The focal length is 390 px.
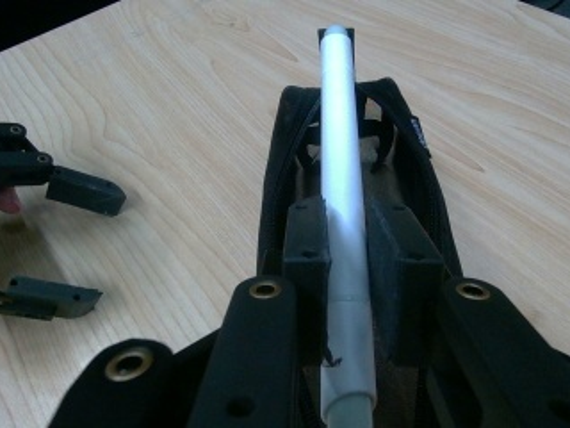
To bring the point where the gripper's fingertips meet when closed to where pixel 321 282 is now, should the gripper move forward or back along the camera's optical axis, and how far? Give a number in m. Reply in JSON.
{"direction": "back", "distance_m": 0.036}

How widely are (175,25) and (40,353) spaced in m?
0.313

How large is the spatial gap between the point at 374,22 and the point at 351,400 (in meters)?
0.343

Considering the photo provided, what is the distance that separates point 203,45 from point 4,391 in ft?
0.968

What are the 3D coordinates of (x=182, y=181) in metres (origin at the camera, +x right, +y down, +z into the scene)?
(-0.068, -0.022, 0.262)

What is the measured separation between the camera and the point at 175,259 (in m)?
0.227

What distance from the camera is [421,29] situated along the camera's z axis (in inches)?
12.93

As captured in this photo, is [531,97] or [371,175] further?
[531,97]

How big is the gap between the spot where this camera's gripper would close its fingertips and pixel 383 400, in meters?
0.095

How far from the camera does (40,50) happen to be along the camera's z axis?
0.389 metres

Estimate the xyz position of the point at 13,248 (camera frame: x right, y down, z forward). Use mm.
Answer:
(-168, 22, 248)

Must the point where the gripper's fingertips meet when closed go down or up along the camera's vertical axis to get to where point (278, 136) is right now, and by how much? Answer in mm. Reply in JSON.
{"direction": "up", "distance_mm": 42}

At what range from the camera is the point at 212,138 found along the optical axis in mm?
282

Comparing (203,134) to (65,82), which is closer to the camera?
(203,134)

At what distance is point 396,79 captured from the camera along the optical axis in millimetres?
294

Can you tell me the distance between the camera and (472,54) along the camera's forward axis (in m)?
0.300

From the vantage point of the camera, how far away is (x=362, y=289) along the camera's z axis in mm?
93

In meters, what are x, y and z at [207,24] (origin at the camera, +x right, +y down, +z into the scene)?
(-0.074, -0.184, 0.378)

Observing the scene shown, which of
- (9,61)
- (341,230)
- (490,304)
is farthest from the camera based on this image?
(9,61)

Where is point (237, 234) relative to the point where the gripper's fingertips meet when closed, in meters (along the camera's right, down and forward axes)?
(-0.043, 0.006, 0.119)

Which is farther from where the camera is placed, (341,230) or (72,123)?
(72,123)

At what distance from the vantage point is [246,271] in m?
0.215

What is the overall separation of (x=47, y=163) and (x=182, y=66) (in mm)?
159

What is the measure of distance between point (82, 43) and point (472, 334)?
1.439ft

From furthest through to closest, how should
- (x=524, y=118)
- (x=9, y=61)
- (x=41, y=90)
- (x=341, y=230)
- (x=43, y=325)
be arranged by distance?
(x=9, y=61), (x=41, y=90), (x=524, y=118), (x=43, y=325), (x=341, y=230)

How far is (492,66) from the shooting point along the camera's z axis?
0.288 metres

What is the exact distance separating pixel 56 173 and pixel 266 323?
0.212 m
